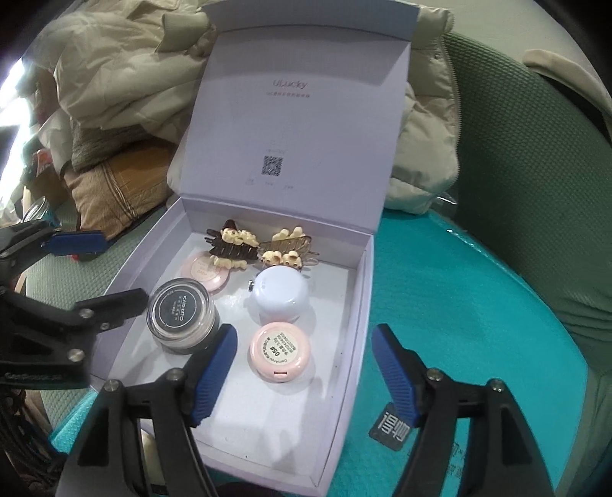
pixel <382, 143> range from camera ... 182 millimetres
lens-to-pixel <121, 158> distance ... 252 millimetres
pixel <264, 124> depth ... 194 millimetres
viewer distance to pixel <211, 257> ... 218 millimetres
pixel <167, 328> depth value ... 166 millimetres
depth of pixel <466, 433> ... 145 millimetres
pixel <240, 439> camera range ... 144 millimetres
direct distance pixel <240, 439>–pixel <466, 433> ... 215 millimetres
